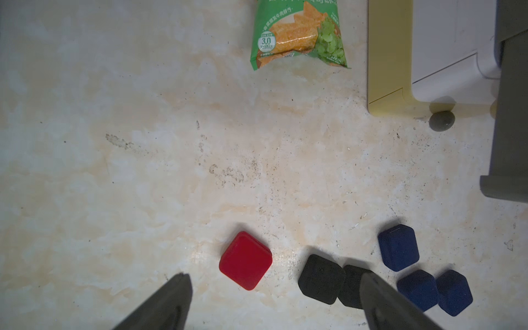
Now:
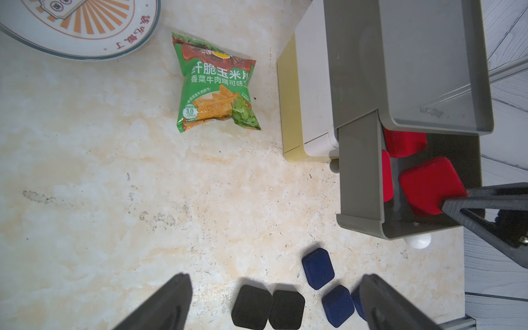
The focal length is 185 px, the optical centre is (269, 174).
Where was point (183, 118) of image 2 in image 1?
[258, 51]
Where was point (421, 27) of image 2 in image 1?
out of view
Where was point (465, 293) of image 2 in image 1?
out of view
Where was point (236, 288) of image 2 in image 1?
[304, 257]
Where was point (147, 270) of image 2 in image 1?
[217, 225]
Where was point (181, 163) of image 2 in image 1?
[250, 112]
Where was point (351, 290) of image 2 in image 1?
[435, 278]
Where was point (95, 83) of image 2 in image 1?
[162, 14]
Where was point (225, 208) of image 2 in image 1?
[296, 167]
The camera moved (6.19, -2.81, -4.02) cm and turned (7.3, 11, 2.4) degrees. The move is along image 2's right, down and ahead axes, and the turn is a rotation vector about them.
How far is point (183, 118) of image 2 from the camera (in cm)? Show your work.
Same point in image 1: (258, 51)
Lens distortion: small, but non-square pixels can throw off triangulation
Estimated depth: about 25.8 cm
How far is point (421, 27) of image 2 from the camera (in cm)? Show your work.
Same point in image 1: out of view, so can't triangulate
Estimated depth: about 20.0 cm
